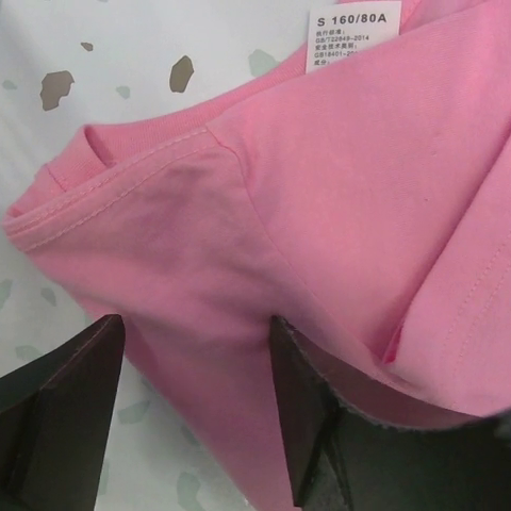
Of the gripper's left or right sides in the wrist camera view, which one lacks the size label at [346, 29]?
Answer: Left
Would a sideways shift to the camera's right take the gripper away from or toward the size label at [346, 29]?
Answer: Toward
